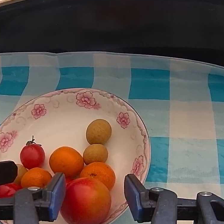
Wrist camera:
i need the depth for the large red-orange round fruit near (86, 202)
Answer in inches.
roughly 6.0 inches
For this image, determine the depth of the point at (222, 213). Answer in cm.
roughly 7.6 centimetres
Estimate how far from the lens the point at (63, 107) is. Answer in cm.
roughly 27.5 centimetres
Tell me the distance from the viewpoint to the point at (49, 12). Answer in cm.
roughly 27.2 centimetres
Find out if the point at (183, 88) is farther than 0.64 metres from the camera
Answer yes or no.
no
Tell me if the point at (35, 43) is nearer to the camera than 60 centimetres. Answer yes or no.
yes
